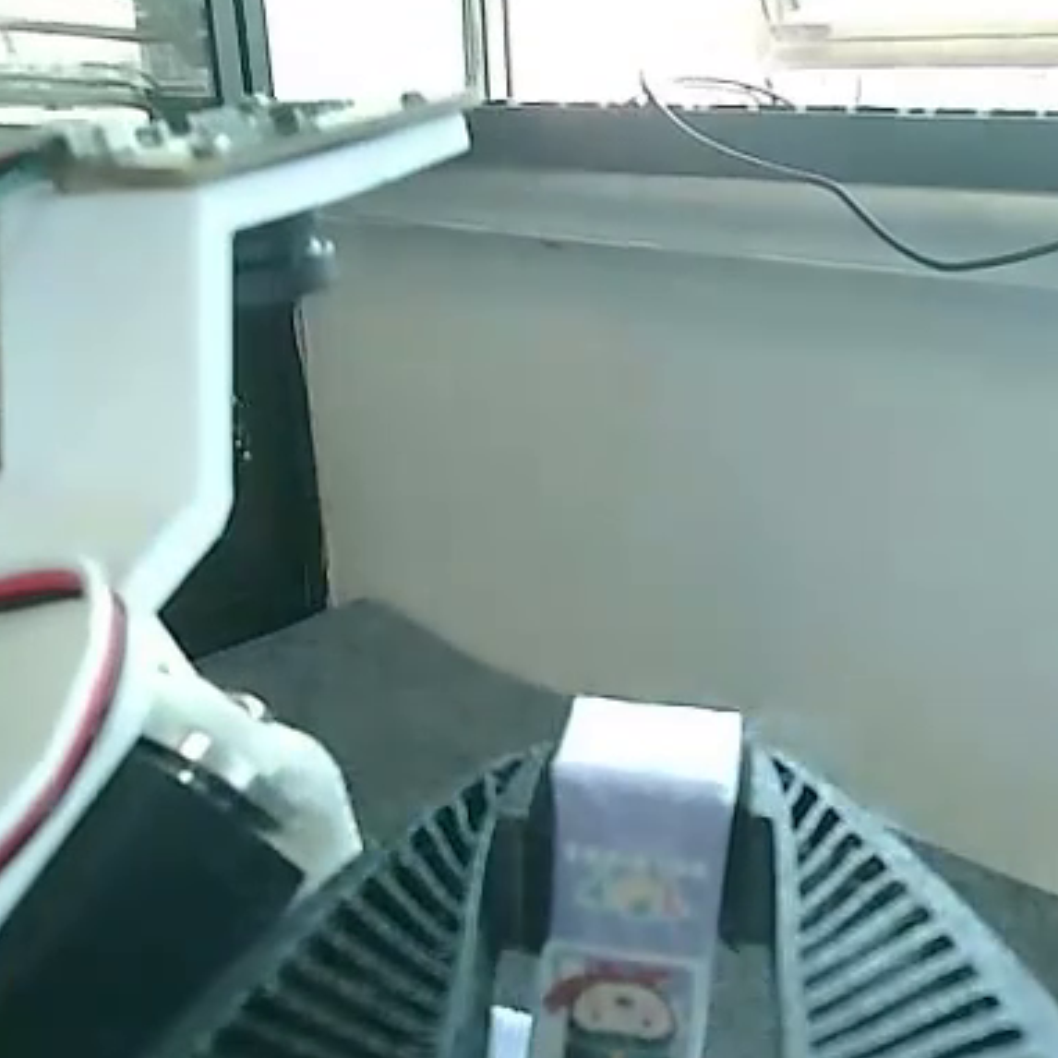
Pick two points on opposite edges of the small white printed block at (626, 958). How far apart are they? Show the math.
Actual size ≈ 1.6 cm
Opposite edges: (542, 947), (709, 969)
Apparent size = sqrt((709 - 542)^2 + (969 - 947)^2) = 168 px
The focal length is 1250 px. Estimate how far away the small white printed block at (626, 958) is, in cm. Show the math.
Distance = focal length * actual size / apparent size = 1250 * 1.6 / 168 = 11.9 cm
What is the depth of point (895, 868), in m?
0.104
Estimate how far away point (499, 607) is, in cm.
66.0
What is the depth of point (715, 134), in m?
0.397
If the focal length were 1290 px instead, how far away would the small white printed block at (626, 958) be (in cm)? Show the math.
Distance = focal length * actual size / apparent size = 1290 * 1.6 / 168 = 12.3 cm
